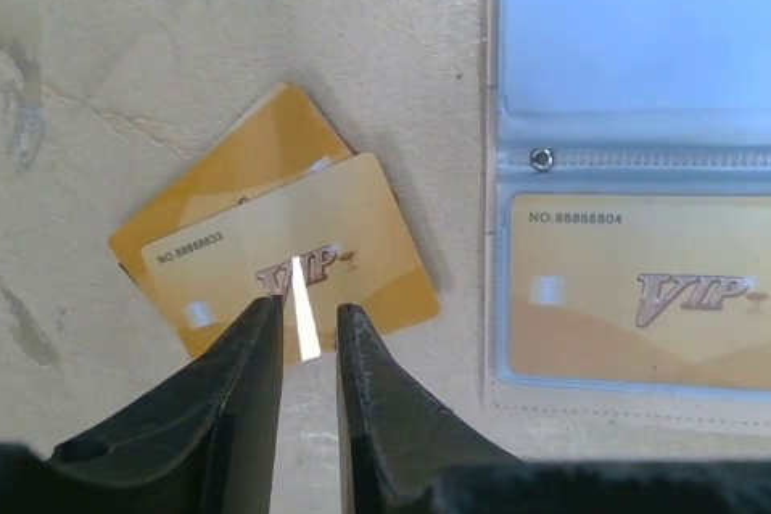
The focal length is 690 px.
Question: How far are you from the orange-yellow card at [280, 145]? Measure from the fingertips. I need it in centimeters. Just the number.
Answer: 7.5

